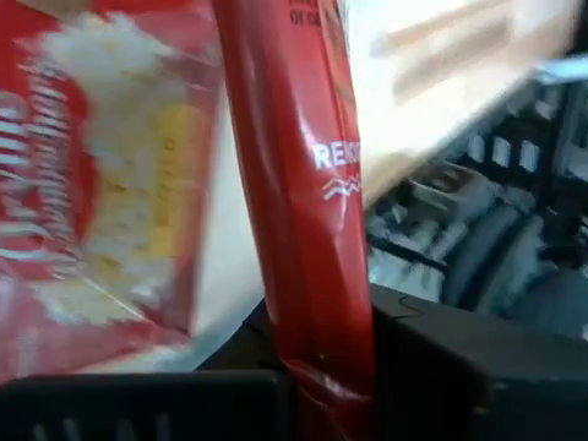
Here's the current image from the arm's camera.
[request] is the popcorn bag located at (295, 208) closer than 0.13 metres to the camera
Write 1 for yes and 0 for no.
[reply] 1
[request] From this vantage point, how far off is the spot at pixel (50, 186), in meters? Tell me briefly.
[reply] The depth is 0.130 metres.
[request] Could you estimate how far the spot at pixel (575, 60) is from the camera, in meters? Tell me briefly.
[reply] Around 0.587 metres.
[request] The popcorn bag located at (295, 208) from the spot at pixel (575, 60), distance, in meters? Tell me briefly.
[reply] It's about 0.700 metres.
